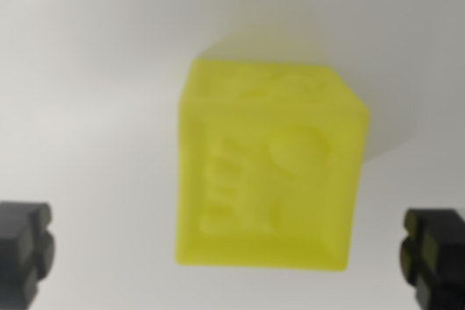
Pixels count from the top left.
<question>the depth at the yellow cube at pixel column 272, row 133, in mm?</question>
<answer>I'd estimate 125mm.</answer>
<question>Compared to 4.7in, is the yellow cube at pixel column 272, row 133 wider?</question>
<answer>no</answer>
